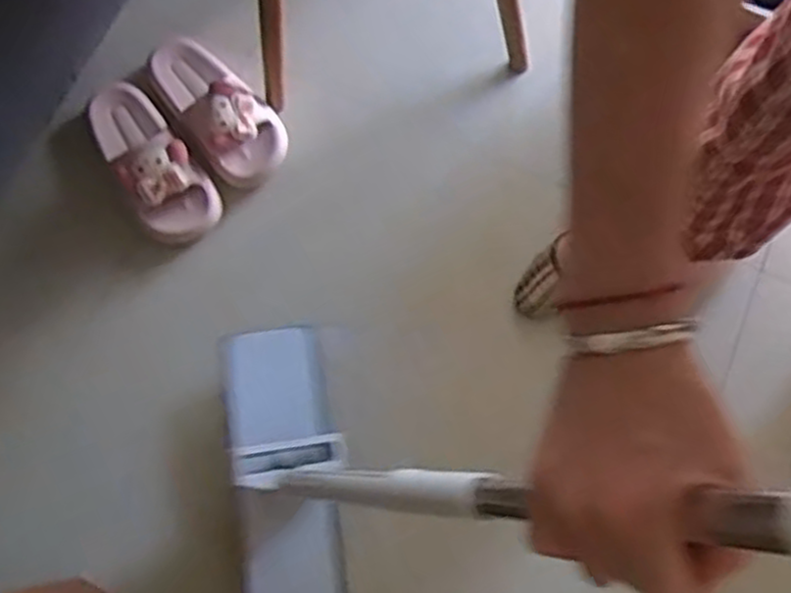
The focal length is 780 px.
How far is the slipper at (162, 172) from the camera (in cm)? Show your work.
Edge pixels: (94, 96), (202, 237)
Real size across the line of sight ≈ 23.5 cm
Size in the image = √((202 - 94)² + (237 - 96)²) = 178 px
Depth = focal length · real size / size in the image = 780 · 23.5 / 178 = 103.0 cm
